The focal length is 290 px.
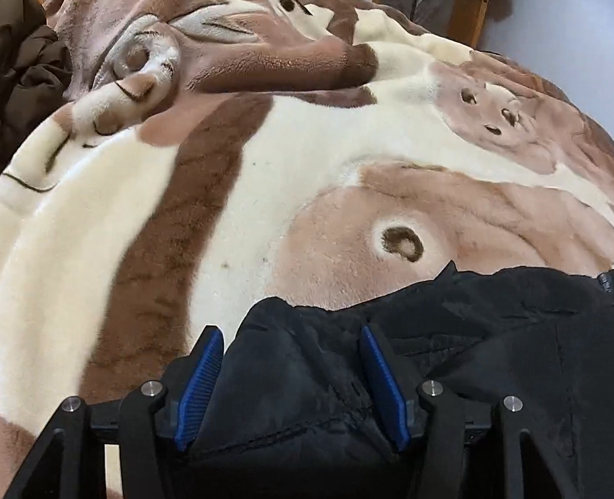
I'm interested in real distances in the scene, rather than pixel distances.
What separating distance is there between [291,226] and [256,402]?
12.3 centimetres

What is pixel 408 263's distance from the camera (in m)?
0.19

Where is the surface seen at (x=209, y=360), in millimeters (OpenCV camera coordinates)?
(-34, 39, 93)

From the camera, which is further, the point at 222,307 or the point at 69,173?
the point at 69,173

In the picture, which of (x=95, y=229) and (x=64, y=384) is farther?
(x=95, y=229)

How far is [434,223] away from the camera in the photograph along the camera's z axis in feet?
0.70

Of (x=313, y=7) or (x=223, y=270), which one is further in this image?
(x=313, y=7)

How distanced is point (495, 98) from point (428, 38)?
0.34m

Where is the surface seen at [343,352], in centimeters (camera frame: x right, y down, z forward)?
(1.5, 4.2, 11.4)

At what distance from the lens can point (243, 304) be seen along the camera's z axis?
0.16 m

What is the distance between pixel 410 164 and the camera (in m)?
0.25

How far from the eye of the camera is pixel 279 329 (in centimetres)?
12.4

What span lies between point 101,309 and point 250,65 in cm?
31.9

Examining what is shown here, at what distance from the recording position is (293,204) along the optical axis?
206 millimetres

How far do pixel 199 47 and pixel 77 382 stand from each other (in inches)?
15.36

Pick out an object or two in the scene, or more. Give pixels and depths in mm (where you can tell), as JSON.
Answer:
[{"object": "plush bed blanket", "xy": [293, 166], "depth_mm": 227}, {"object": "black padded jacket", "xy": [506, 347]}]

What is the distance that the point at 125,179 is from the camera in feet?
0.67

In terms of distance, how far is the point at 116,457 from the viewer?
9.5 cm
